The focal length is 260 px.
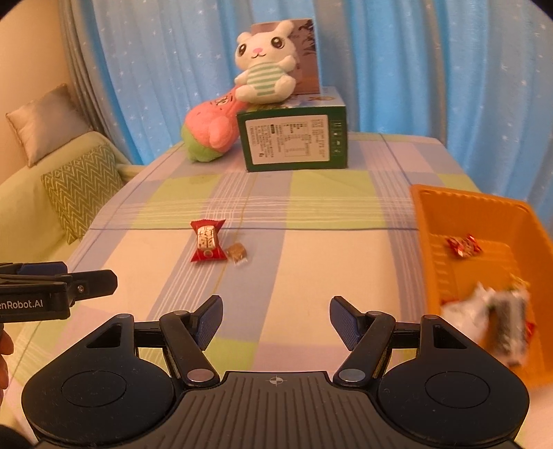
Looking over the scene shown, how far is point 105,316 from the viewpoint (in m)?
0.29

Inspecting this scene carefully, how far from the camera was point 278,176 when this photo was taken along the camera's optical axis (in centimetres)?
49.2

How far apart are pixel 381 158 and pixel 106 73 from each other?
1.43 meters

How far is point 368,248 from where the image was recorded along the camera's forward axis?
33.0 centimetres

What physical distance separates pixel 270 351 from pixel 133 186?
21.13 inches

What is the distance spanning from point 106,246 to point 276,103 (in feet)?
1.40

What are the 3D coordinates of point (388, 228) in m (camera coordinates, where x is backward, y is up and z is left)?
(-0.351, 0.016, -0.162)

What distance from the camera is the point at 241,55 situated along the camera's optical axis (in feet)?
1.37

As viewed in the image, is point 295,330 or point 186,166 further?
point 186,166

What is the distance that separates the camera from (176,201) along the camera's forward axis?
1.575 feet

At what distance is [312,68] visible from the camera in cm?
47.8

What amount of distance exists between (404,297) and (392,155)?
0.38 m

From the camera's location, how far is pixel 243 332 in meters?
0.26

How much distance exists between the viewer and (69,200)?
0.91 m

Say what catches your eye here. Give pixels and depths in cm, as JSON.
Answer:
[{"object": "orange tray", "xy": [484, 221], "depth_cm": 28.6}, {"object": "green box", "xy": [294, 142], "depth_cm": 46.8}, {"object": "small brown wrapped candy", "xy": [237, 253], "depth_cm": 34.1}, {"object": "red snack packet", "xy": [206, 241], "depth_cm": 34.0}]

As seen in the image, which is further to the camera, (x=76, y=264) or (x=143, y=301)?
(x=76, y=264)

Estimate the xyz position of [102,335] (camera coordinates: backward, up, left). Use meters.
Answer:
(-0.068, -0.032, 0.058)

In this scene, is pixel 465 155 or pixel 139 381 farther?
pixel 465 155
